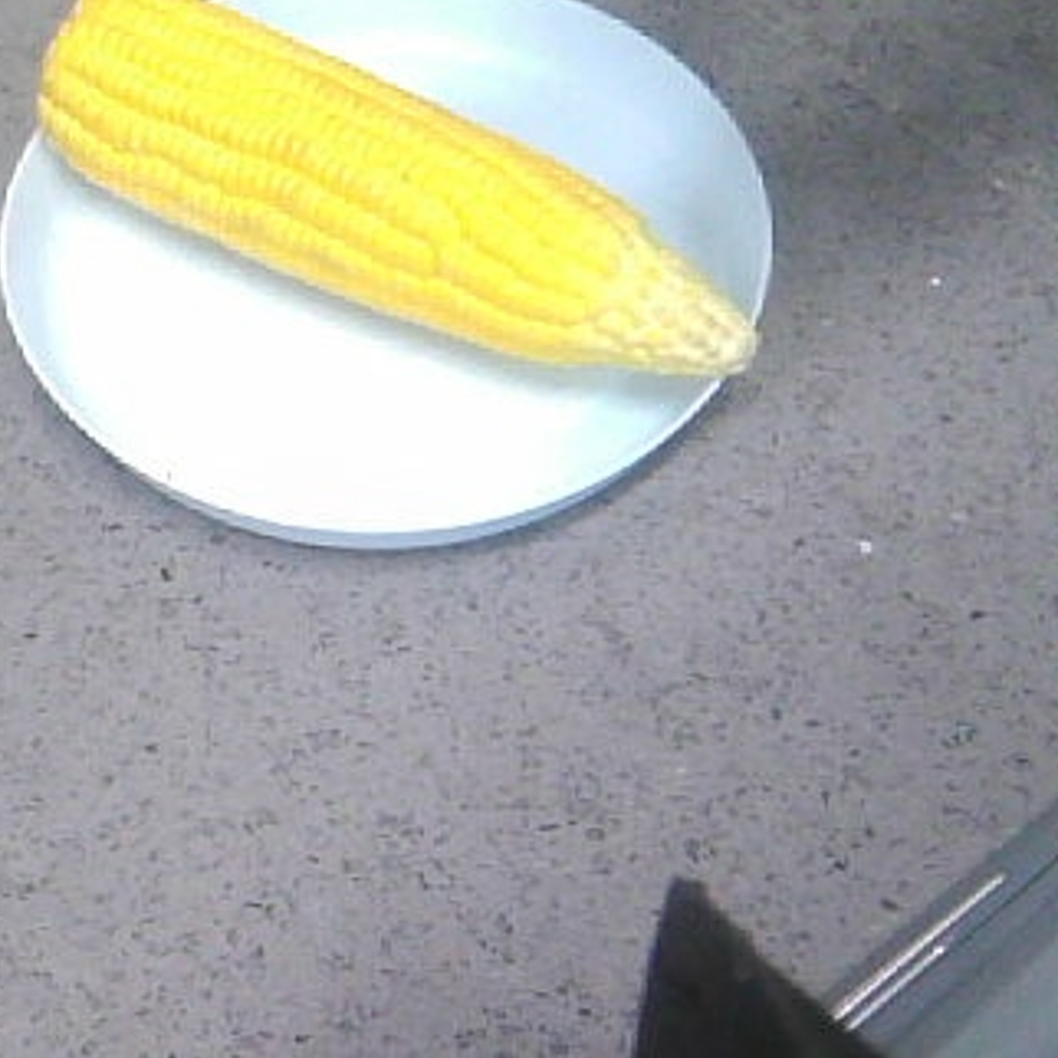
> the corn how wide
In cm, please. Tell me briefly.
Measured across, the corn comes to 4.8 centimetres.
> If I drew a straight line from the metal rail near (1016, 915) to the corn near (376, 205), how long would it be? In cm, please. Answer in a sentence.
The actual distance between the metal rail and the corn is close to 19.8 centimetres.
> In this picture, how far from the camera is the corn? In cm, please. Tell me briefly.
The corn lies at roughly 35.7 centimetres from the camera.
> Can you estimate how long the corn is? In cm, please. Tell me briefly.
In real life, the corn is about 17.8 centimetres long.
